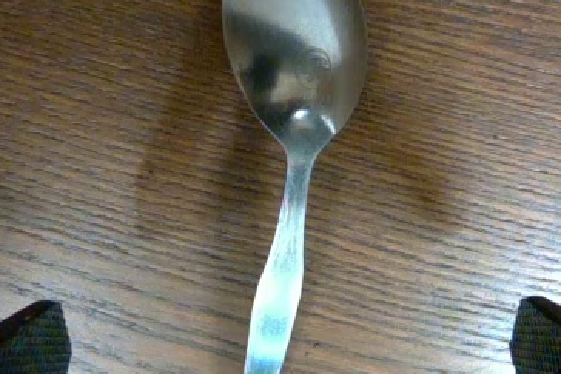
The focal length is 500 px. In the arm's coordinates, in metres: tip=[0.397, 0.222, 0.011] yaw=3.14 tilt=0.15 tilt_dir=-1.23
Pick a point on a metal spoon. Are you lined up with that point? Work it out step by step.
Metal spoon: at (295, 17)
Where the gripper would land: (292, 292)
Error right in the picture ≈ 0.001 m
Error up in the picture ≈ 0.057 m
Picture right, in the arm's axes = (cos(yaw), sin(yaw)) = (cos(3.14), sin(3.14)) = (-1.000, 0.002)
Picture up, in the arm's axes = (-sin(yaw), cos(yaw)) = (-0.002, -1.000)
Move = error right × picture right + error up × picture up = 0.001 × (-1.000, 0.002) + 0.057 × (-0.002, -1.000) = (-0.001, -0.057) m
Target = tip + move = (0.397, 0.222) + (-0.001, -0.057) = (0.396, 0.165) m
Length of the move = √((-0.001)² + (-0.057)²) = 0.057 m
Lined up (within 0.02 m)? 0.057 ≥ 0.02, so no
